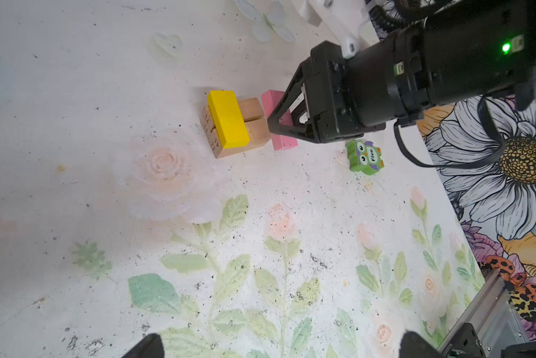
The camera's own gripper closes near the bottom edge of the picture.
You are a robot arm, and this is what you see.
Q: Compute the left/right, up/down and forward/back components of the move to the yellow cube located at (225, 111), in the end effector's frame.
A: 6.2 cm left / 5.7 cm up / 23.3 cm forward
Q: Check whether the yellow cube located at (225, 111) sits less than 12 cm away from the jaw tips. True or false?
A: False
